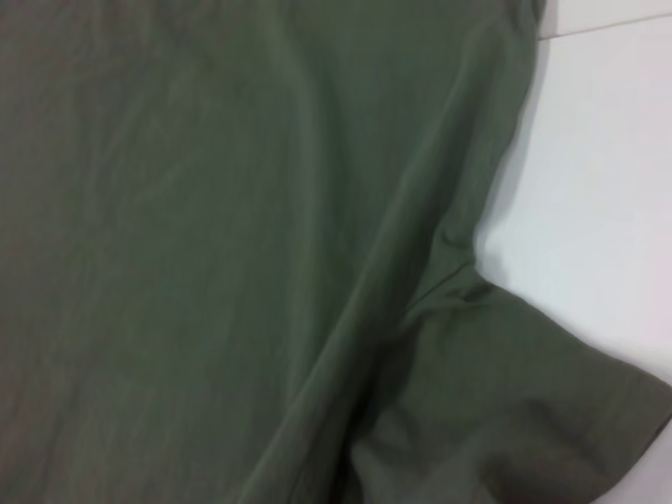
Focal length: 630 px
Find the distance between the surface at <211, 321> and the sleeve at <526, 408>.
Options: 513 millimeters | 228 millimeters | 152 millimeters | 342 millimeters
152 millimeters

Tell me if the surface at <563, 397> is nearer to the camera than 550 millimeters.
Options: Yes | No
Yes

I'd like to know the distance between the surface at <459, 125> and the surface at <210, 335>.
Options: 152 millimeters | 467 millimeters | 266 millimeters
152 millimeters

